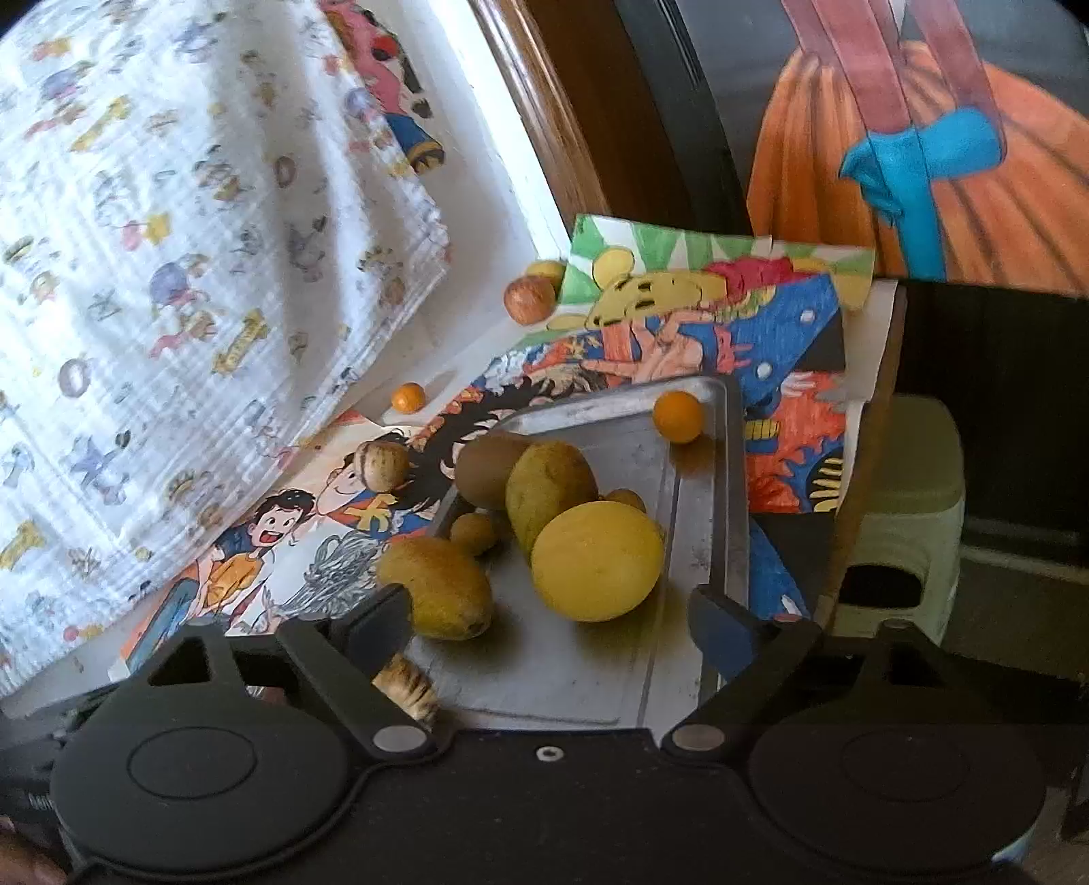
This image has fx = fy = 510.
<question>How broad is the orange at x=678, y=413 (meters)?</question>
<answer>0.032 meters</answer>
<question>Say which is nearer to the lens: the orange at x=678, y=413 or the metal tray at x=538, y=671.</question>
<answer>the metal tray</answer>
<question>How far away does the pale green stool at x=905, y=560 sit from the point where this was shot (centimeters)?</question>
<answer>56.7 centimeters</answer>
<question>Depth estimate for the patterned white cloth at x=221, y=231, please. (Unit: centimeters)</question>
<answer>36.7 centimeters</answer>
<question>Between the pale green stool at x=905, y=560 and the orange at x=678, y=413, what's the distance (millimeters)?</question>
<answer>508 millimeters</answer>
